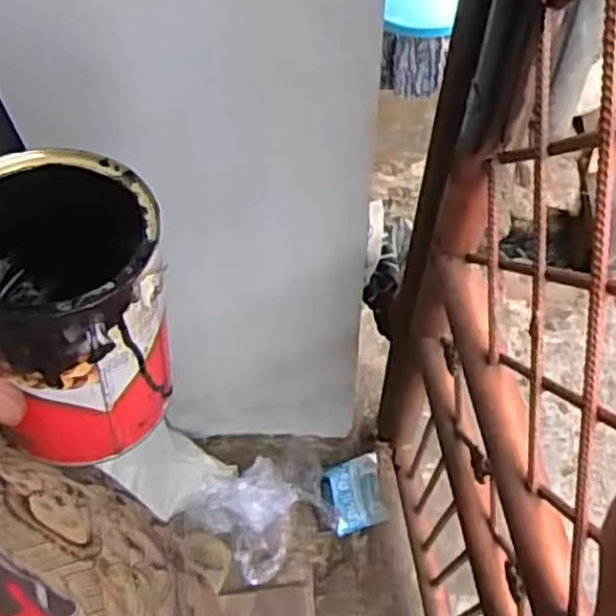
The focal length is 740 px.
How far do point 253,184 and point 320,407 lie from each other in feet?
2.105

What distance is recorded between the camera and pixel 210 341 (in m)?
1.078

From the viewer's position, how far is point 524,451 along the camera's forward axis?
67.7 cm

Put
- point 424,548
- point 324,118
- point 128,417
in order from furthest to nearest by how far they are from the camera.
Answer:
point 424,548 > point 324,118 > point 128,417

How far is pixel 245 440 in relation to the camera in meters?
1.425

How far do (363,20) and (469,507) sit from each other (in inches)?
21.84

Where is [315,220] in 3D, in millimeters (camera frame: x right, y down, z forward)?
(8, -95, 803)

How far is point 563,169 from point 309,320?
1.316 m

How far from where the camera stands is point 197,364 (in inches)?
44.56

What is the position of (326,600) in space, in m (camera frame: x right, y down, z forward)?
(0.034, 0.530, 1.387)

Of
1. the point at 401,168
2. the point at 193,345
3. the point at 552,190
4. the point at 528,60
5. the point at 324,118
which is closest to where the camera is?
the point at 528,60

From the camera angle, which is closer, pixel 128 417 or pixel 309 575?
pixel 128 417

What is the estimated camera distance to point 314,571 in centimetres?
140.9

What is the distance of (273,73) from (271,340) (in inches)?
19.79

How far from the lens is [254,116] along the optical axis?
2.238 feet

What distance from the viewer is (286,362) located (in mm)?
1143

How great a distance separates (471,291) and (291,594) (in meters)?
0.789

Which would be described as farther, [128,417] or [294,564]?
[294,564]

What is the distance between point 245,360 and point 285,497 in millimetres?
369

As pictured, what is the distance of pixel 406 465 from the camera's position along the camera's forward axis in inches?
50.84

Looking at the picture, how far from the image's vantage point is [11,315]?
295mm

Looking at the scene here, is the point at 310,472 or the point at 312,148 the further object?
the point at 310,472

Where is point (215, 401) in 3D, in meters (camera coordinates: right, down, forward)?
(-0.158, 0.159, 1.278)
